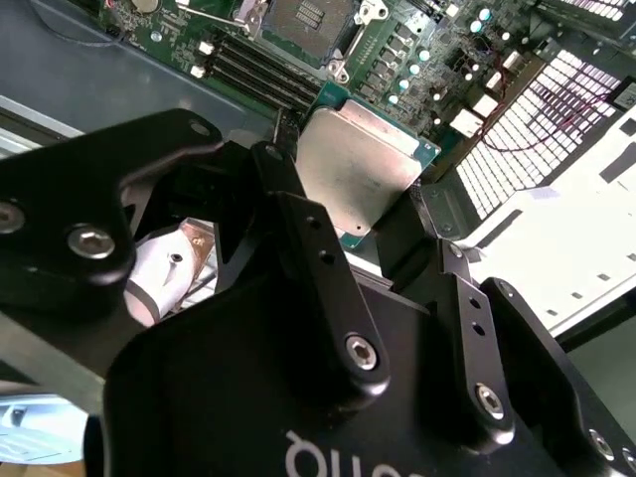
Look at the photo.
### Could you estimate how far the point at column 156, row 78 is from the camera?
about 32.7cm

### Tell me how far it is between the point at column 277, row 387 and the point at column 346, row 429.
about 1.3cm

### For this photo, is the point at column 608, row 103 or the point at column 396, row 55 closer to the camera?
the point at column 608, row 103

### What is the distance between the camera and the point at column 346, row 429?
about 6.3cm

